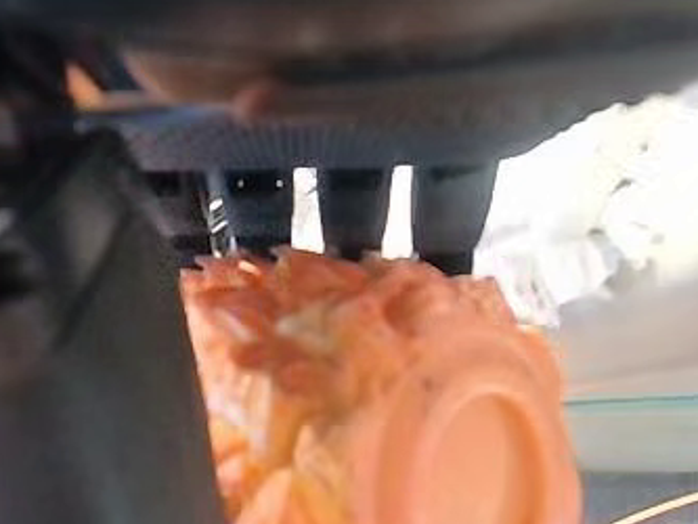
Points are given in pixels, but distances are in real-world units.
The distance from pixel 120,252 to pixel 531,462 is 7.1 cm.
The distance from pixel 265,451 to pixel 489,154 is 4.6 cm.
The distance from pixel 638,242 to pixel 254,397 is 50.4 cm.
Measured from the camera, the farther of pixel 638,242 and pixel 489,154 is pixel 638,242.
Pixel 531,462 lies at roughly 9.5 cm from the camera.
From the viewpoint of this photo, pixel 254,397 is 8.2 cm away.
